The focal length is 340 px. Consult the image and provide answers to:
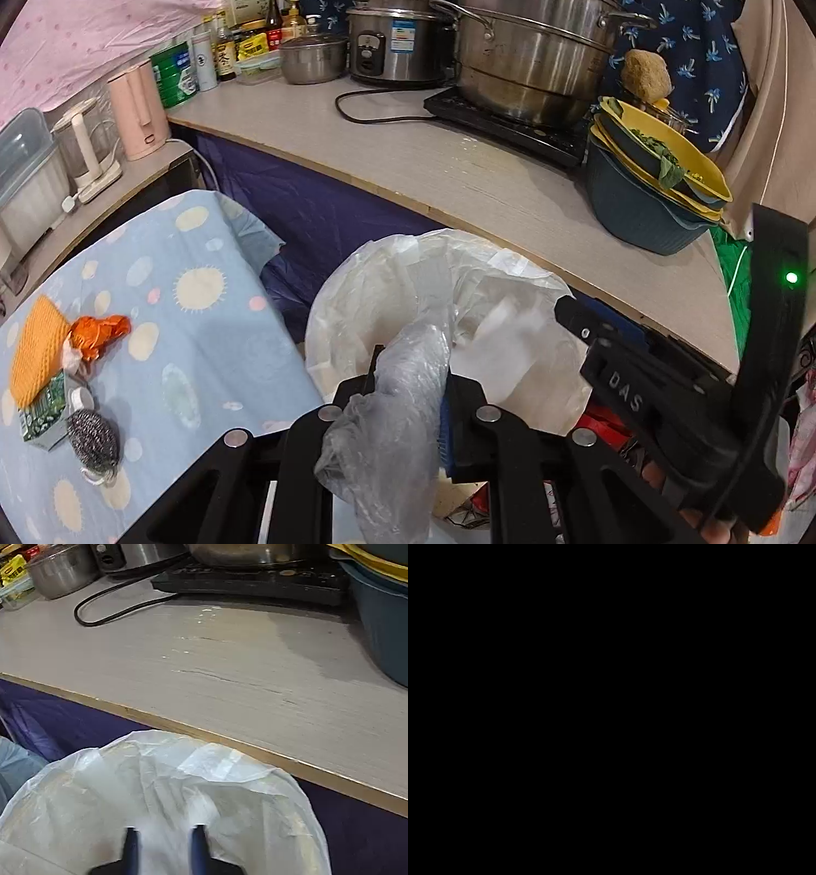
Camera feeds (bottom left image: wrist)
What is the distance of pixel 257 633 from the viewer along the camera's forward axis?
365 mm

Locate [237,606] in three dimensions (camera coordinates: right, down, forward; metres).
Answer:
(0.046, -0.138, 0.436)

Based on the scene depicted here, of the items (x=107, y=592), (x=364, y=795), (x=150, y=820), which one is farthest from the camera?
(x=107, y=592)

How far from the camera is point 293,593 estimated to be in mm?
364

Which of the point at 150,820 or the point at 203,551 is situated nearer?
the point at 150,820

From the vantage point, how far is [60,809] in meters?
0.27

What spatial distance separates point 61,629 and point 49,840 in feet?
1.30

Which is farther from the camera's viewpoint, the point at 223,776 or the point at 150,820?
the point at 150,820

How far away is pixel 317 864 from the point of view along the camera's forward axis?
6.67 inches

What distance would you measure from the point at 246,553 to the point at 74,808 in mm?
348

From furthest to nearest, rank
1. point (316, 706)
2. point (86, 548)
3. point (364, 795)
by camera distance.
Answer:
point (86, 548) → point (316, 706) → point (364, 795)

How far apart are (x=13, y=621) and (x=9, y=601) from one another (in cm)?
13.4

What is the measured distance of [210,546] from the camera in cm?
40.6

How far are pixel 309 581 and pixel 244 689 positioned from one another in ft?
0.53

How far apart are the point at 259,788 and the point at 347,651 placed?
174 millimetres

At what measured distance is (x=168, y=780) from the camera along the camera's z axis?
10.81 inches

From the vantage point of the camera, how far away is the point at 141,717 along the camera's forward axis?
0.30 m

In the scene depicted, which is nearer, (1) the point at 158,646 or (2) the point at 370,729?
(2) the point at 370,729

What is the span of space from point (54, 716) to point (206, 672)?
0.47 meters

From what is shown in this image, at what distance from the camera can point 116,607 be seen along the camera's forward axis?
539 millimetres

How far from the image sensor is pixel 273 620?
38.3 cm

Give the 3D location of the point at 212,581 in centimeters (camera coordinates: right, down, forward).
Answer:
(1.4, -16.5, 41.4)

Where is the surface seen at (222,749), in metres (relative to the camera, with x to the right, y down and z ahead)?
(0.014, 0.029, 0.250)
